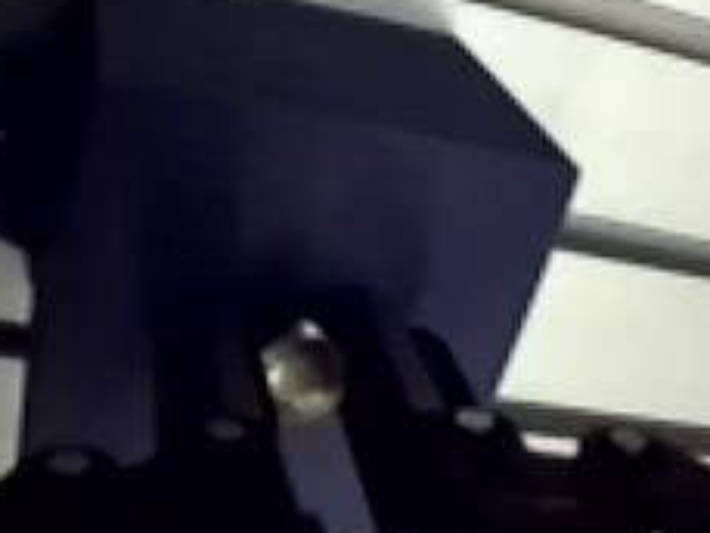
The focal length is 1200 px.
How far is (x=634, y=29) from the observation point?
0.254m

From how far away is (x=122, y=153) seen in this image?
0.551 feet

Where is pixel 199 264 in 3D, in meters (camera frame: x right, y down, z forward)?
(-0.023, 0.000, 0.178)

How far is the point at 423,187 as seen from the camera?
0.594 ft

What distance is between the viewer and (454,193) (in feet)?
0.599

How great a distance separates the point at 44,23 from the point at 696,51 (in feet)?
0.469

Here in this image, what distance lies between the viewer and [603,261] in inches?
10.84

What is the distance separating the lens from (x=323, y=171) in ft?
0.578

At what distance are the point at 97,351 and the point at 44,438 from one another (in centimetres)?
1.7

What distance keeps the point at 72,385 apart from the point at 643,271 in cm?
15.0

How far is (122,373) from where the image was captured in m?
0.182

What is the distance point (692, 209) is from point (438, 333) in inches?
4.32

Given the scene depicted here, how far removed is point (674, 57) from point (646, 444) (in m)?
0.134

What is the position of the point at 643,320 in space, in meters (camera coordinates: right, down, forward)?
(0.071, 0.013, 0.285)

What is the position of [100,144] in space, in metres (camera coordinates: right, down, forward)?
(-0.036, -0.018, 0.167)

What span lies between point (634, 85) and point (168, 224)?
0.125m

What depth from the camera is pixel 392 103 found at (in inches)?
7.38

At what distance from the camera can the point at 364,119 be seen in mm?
178
